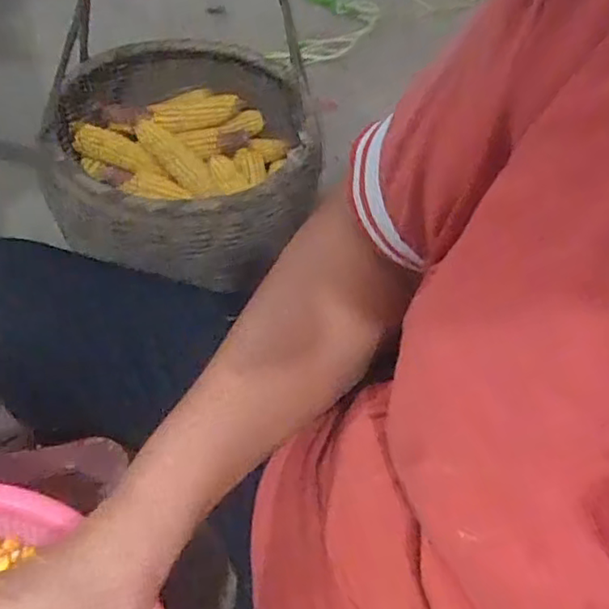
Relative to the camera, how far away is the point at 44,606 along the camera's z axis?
27.0 cm

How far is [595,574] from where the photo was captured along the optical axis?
0.199 meters

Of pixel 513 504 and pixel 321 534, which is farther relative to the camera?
pixel 321 534

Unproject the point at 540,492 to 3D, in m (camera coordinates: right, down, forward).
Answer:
(0.076, 0.061, 0.216)

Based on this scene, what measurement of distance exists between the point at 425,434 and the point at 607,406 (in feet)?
0.255

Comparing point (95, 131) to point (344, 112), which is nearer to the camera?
point (95, 131)

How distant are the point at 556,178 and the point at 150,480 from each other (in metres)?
0.219

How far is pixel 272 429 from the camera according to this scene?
339 mm

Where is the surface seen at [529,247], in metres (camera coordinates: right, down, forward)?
(0.075, -0.020, 0.221)

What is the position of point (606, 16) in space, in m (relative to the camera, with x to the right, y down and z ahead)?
(0.090, -0.087, 0.197)

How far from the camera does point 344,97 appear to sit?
4.887ft

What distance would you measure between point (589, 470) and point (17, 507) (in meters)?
0.332

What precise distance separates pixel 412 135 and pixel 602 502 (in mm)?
178

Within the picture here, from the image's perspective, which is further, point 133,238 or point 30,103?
point 30,103

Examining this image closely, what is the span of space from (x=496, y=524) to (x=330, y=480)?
0.436 ft

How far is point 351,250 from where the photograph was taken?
0.379m

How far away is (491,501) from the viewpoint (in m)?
0.231

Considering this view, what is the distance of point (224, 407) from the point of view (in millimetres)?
321

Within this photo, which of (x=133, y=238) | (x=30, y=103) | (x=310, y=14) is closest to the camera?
(x=133, y=238)

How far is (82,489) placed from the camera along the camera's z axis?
1.584 feet

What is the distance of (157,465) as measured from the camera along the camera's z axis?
0.999ft

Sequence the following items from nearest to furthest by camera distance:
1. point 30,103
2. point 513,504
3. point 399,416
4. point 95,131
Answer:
point 513,504, point 399,416, point 95,131, point 30,103

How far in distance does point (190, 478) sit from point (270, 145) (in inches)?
31.10
